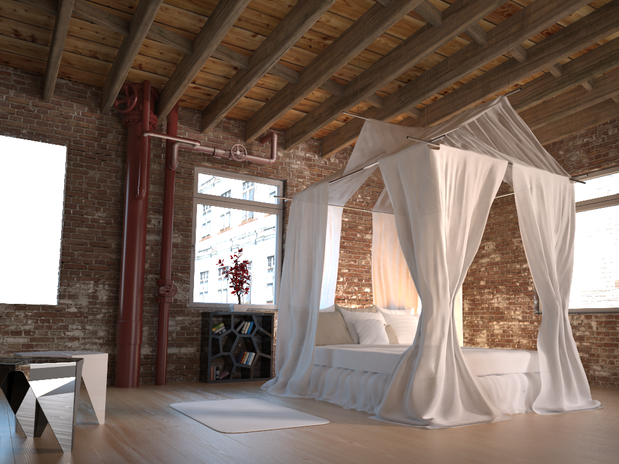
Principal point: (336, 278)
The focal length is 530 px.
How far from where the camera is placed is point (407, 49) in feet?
17.0

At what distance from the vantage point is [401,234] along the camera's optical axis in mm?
4302

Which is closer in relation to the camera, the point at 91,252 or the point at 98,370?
the point at 98,370

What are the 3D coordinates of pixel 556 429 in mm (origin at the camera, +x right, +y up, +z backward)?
(1544, -1057, -3725)

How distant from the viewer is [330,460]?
2784 millimetres

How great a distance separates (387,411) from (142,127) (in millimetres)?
4133

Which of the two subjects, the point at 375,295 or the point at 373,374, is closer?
the point at 373,374

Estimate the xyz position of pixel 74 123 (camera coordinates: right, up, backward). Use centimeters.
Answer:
(-292, 172, -594)

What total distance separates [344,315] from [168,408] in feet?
7.41

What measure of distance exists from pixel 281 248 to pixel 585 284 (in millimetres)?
3991

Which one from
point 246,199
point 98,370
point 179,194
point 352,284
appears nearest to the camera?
point 98,370

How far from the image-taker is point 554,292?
471 centimetres

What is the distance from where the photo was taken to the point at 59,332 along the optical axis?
18.8 feet

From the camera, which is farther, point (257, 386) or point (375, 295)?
point (375, 295)

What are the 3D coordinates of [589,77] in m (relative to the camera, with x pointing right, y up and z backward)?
(2.61, 2.07, -5.50)

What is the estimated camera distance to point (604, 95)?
5.94 meters

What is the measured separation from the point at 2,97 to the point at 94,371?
12.1 ft

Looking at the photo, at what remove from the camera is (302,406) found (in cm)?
462

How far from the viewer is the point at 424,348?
3921 mm

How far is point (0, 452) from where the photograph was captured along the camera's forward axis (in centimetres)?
287

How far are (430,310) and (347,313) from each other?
2.07 metres

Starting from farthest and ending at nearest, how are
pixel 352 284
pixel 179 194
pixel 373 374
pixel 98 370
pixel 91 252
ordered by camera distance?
pixel 352 284, pixel 179 194, pixel 91 252, pixel 373 374, pixel 98 370

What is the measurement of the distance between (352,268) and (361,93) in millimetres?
2764
